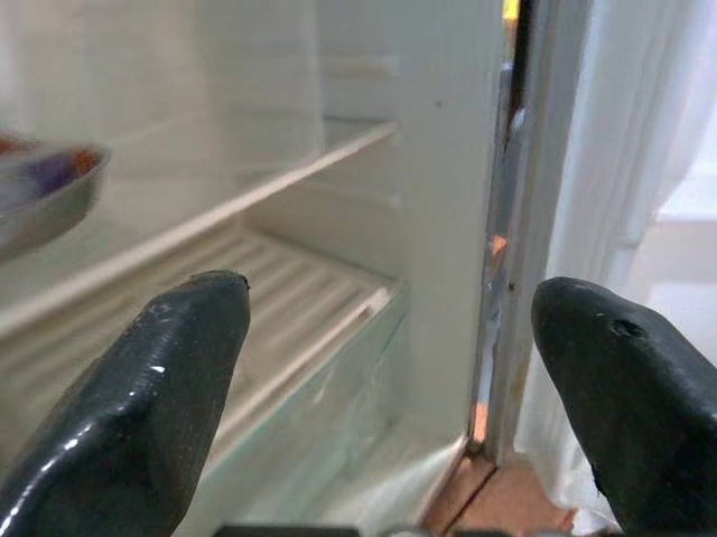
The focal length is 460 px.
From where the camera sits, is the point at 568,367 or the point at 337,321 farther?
the point at 337,321

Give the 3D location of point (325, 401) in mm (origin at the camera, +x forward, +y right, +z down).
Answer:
(463, -35, 131)

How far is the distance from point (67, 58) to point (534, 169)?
1.388 feet

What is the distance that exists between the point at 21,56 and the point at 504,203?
433 mm

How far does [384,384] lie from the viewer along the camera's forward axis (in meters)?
0.583

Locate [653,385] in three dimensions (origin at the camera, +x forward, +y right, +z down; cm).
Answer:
(6.4, 4.1, 1.6)

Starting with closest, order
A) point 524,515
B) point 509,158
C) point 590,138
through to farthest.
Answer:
point 590,138 < point 509,158 < point 524,515

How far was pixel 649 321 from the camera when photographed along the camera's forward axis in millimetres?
71

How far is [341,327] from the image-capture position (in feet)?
1.425

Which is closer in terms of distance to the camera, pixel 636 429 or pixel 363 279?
pixel 636 429

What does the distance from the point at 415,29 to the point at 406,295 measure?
270 mm

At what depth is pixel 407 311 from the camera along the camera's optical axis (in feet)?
1.726

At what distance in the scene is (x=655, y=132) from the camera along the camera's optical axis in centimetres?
26.1

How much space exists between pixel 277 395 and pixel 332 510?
23.3cm

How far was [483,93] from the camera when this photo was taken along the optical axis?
36.1 cm

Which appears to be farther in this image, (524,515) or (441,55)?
(524,515)

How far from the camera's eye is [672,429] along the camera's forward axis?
0.060 m

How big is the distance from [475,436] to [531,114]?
0.407 metres

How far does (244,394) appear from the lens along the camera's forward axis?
1.152 ft

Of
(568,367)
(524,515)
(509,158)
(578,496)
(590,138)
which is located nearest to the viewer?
(568,367)

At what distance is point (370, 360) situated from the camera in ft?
1.686

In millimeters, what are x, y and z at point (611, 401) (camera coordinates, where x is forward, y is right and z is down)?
(74, 41, 21)
